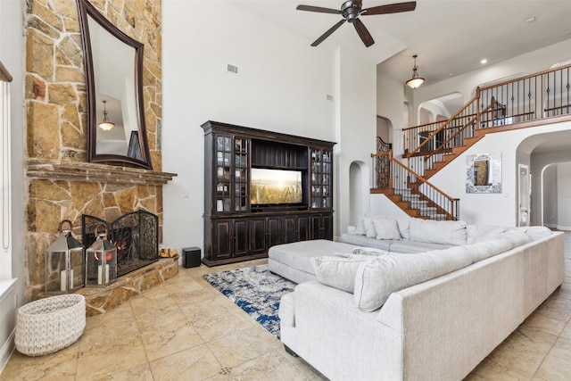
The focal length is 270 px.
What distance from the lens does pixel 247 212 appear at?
5.05 metres

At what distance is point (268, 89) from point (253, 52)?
0.82 metres

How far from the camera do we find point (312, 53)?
6855 millimetres

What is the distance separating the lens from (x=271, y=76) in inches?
241

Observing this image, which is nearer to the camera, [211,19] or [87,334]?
[87,334]

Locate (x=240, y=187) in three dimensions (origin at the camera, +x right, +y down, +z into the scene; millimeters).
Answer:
(-840, -50, 5027)

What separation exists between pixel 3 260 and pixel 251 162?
3583 millimetres

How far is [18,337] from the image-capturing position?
81.2 inches

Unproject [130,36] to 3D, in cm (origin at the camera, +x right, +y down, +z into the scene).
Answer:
(-229, -228, 398)

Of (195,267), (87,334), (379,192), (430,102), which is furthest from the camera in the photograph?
(430,102)

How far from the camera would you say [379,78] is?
9.47 meters

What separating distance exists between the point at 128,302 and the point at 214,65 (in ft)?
14.3

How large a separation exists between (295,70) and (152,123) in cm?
369

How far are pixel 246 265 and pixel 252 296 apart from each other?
1.46m

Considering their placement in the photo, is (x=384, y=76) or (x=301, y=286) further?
(x=384, y=76)

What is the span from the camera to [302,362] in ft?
6.53

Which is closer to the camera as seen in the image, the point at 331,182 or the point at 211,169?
the point at 211,169

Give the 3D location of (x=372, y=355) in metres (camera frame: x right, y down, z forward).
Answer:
(0.45, 0.84, 1.38)

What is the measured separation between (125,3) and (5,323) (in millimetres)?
4170

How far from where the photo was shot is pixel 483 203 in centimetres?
682

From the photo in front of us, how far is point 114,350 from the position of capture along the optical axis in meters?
2.16

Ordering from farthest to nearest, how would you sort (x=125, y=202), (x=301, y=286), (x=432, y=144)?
1. (x=432, y=144)
2. (x=125, y=202)
3. (x=301, y=286)

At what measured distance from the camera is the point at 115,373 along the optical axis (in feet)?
6.17
